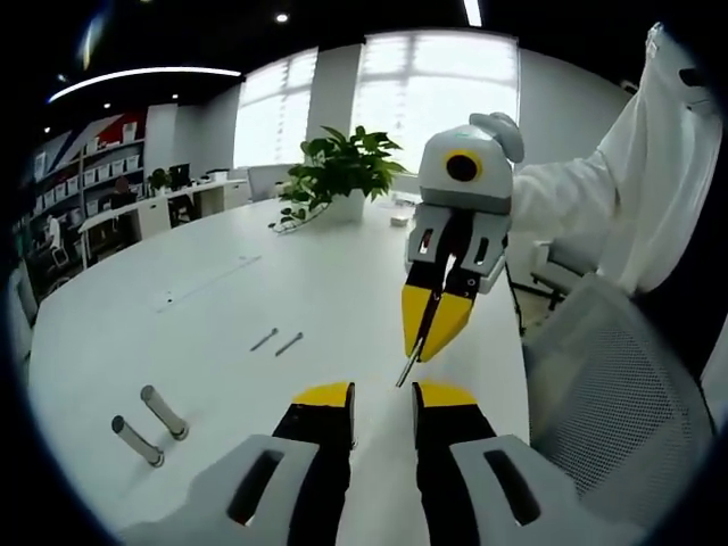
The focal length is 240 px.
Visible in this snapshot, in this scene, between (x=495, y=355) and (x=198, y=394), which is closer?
(x=198, y=394)

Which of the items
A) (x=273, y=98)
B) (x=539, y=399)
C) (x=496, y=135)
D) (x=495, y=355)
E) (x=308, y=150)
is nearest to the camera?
(x=496, y=135)

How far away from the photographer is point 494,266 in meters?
0.159

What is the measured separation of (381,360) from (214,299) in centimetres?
31.0

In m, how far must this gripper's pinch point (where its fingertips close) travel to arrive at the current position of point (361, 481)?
0.122

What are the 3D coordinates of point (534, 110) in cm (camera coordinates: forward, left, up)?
(156.9, -149.7, 162.7)

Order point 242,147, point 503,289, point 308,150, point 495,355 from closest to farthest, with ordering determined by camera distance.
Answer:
1. point 495,355
2. point 503,289
3. point 308,150
4. point 242,147

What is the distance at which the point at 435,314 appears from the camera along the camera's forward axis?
0.152m

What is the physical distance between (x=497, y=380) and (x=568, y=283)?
1641 mm

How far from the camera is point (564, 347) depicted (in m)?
0.253

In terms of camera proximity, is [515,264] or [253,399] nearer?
[253,399]

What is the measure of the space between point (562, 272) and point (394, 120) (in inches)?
86.82

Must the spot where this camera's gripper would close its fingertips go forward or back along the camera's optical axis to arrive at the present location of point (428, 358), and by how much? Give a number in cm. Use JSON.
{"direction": "forward", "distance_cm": 2.8}

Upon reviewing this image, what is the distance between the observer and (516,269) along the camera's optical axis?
90.36 inches

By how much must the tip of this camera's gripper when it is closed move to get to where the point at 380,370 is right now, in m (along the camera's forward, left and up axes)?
(0.161, 0.003, -0.053)

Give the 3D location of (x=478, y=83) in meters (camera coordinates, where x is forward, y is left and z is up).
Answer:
(1.704, -0.992, 1.968)

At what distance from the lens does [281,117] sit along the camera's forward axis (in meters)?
2.736

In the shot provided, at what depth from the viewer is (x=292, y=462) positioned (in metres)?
0.048

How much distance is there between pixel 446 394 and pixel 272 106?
4091mm

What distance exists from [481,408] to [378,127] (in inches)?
107.38

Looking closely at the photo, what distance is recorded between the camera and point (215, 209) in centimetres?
265.3

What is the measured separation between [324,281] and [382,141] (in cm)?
57.4

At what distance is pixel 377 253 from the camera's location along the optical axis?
24.38 inches

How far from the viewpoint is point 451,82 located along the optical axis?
1805mm

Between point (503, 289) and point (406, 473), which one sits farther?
point (503, 289)

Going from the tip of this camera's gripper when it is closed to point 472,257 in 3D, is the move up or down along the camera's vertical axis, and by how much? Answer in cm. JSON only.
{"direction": "up", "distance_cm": 7.3}

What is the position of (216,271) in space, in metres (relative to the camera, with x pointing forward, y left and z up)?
(0.444, 0.360, 0.015)
